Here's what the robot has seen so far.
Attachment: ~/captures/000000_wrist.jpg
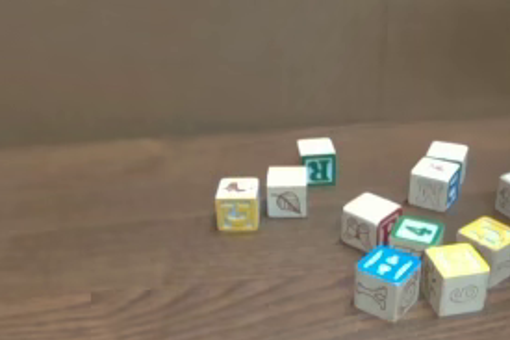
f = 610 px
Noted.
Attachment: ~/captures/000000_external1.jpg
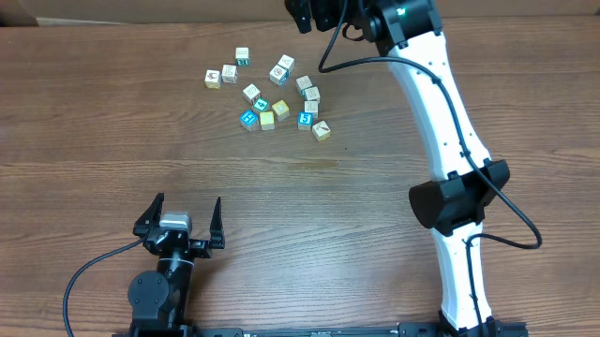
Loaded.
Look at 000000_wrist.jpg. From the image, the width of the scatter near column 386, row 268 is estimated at 38 mm.
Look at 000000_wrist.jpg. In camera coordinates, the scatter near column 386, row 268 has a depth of 357 mm.
